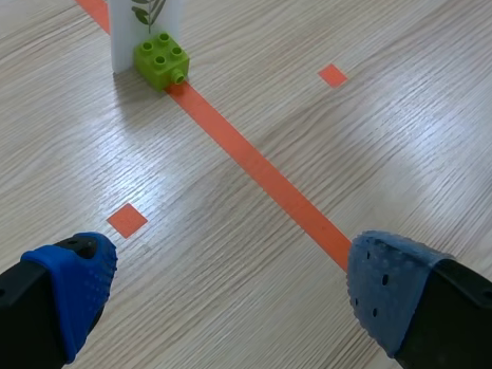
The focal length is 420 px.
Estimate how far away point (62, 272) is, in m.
0.098
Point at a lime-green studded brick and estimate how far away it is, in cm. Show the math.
Location: (161, 60)
Opposite edges: (144, 42), (181, 83)
Size in the image = √((181 − 144)² + (83 − 42)²) = 55 px
Physical size ≈ 4.0 cm
Depth = focal length × physical size ÷ size in the image = 420 × 4.0 ÷ 55 = 30.5 cm
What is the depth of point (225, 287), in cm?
27.1
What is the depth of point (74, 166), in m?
0.294
